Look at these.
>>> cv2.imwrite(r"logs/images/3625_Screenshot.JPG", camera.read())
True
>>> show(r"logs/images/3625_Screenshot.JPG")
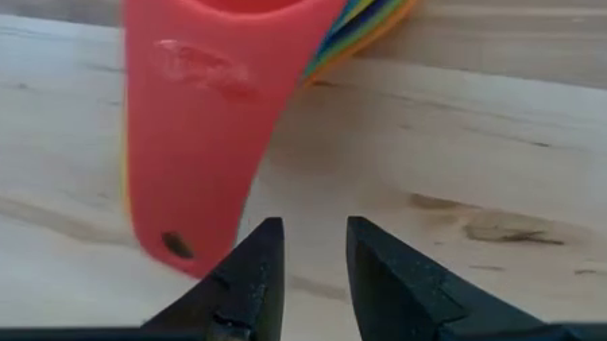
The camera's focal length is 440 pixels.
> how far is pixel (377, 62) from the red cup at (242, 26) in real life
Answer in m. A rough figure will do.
approx 0.07 m
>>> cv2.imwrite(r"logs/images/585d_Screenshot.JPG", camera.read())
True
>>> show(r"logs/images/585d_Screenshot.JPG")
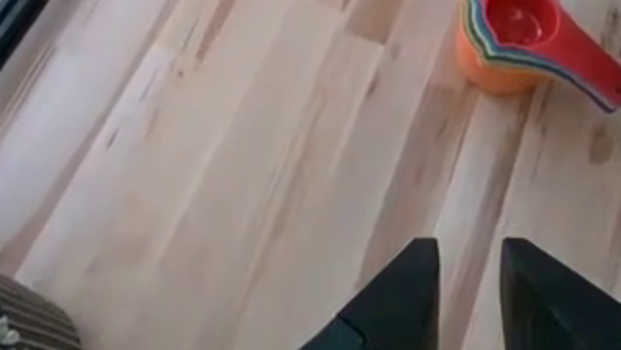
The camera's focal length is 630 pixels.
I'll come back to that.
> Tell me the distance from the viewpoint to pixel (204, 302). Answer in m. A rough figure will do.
Pixel (204, 302) sits about 0.46 m away.
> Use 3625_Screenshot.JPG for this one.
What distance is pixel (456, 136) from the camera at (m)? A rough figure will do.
0.15 m.
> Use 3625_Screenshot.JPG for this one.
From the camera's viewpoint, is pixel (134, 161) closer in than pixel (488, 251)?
yes
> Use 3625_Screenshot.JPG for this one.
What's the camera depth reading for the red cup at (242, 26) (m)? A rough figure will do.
Roughly 0.09 m from the viewpoint.
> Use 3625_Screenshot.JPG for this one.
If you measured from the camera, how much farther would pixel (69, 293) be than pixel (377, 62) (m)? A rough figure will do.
Something like 0.06 m.
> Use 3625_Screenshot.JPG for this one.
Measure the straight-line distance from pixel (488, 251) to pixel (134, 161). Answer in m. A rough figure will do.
About 0.12 m.
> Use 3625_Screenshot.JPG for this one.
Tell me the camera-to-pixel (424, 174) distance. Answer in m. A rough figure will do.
The camera is 0.16 m from pixel (424, 174).
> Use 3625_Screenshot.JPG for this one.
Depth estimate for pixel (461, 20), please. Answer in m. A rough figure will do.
Depth: 0.14 m.
